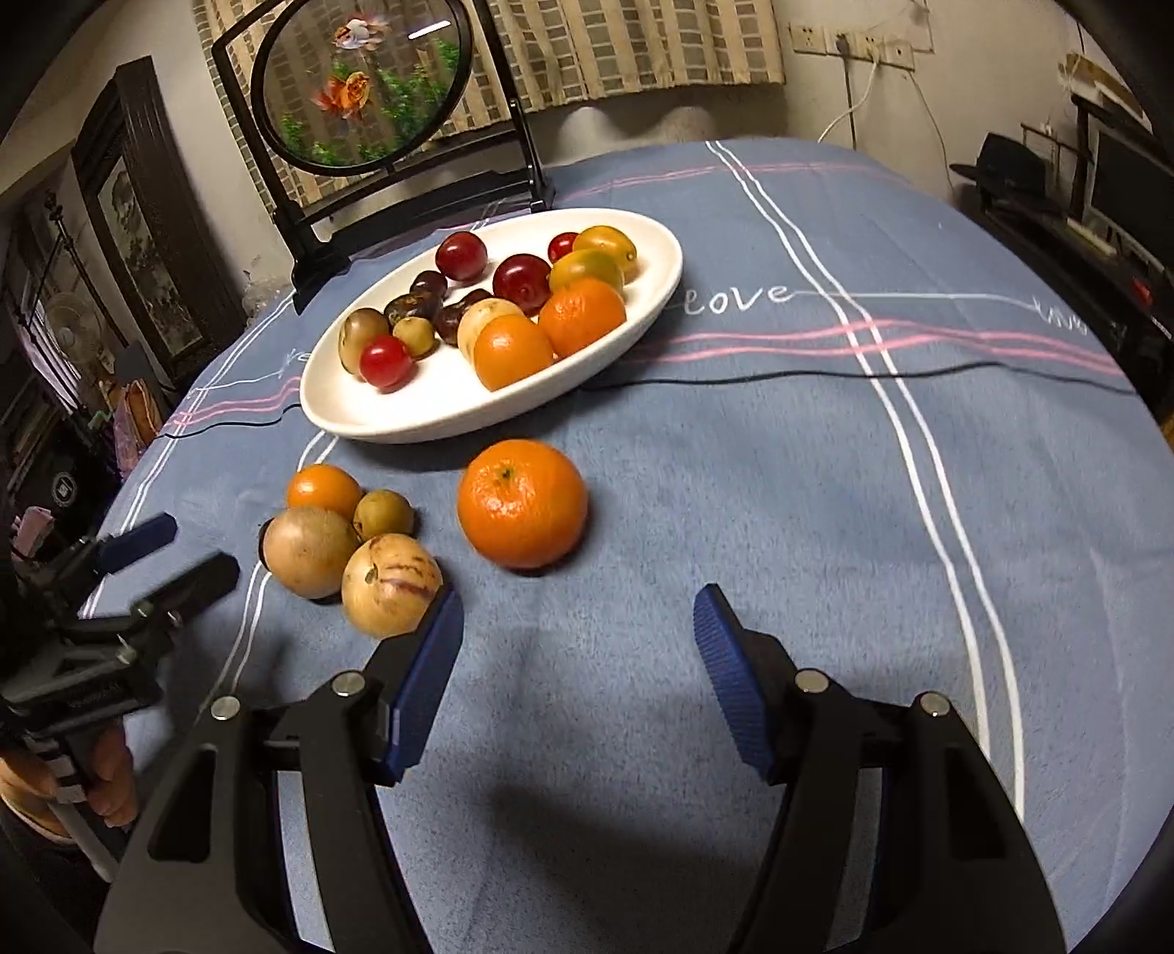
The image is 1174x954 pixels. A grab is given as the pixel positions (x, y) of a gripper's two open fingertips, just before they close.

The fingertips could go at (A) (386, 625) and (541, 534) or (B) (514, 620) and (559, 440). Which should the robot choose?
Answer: B

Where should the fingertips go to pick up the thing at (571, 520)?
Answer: [[453, 566], [610, 473]]

